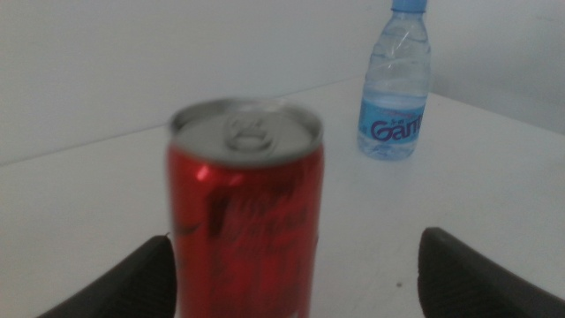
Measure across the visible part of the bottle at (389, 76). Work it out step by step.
True size ~ 6.2 cm
Opposite edges: (367, 73), (429, 84)
Size in pixels = sqrt((429 - 367)**2 + (84 - 73)**2) = 63 px
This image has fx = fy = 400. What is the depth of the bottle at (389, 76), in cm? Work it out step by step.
Distance from the camera = focal length * true size / size in pixels = 400 * 6.2 / 63 = 39.4 cm
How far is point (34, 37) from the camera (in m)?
0.379
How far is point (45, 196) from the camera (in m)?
0.360
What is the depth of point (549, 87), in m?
0.626
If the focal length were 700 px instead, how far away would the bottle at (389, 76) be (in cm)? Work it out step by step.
Distance from the camera = focal length * true size / size in pixels = 700 * 6.2 / 63 = 68.9 cm
